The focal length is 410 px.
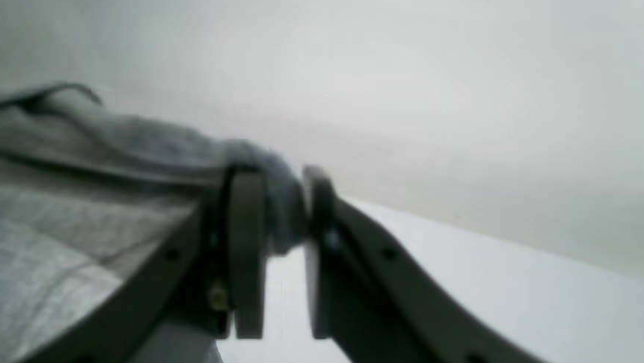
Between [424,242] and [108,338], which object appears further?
[424,242]

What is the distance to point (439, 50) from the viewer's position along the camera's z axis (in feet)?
1.269

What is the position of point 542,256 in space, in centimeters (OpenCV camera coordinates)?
(21.8, 7.6, 42.3)

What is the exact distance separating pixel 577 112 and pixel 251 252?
385mm

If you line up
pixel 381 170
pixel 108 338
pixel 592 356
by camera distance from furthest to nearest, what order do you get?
pixel 381 170
pixel 592 356
pixel 108 338

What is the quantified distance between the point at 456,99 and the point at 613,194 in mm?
180

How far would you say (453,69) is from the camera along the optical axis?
0.395 meters

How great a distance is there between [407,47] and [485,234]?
0.743ft

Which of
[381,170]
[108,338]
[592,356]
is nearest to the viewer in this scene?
[108,338]

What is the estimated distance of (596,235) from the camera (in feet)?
1.495

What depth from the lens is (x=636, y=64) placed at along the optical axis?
341mm

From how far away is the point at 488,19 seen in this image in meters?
0.355

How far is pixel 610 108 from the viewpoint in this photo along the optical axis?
372 mm

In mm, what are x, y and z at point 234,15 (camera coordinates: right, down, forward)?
(-92, -170, 428)

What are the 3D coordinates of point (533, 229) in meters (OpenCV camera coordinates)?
(0.232, 0.055, 0.470)

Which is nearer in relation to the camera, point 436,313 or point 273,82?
point 436,313

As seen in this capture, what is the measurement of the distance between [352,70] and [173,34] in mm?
215

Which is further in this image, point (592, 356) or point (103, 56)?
point (103, 56)

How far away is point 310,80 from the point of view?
455mm

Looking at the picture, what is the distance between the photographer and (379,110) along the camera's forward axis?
0.452 meters

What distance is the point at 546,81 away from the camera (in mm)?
375

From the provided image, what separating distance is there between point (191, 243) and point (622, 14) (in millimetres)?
362
